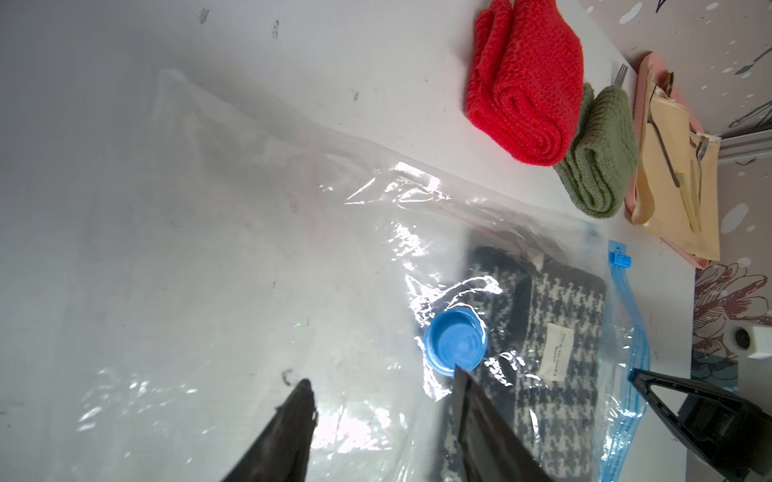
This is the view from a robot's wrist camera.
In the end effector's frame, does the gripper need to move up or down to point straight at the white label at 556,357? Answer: down
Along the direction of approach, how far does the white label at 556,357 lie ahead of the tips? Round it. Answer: 0.12 m
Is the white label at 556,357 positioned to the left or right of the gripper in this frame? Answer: right
